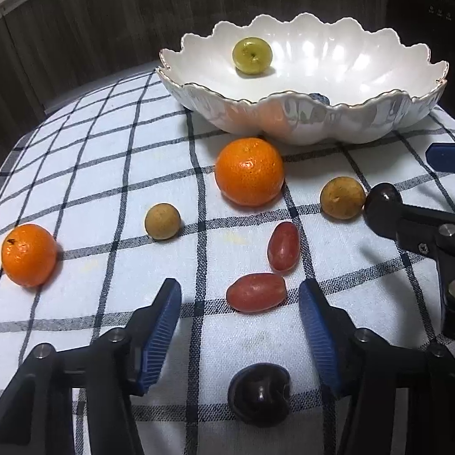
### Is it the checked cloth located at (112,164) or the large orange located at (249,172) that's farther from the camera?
The checked cloth.

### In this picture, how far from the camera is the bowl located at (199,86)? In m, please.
0.150 m.

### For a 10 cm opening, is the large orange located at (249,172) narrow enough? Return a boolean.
True

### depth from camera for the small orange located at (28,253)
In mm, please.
134 mm.

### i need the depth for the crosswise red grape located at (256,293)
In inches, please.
4.8 in.

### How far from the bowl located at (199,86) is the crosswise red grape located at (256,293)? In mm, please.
124 mm.

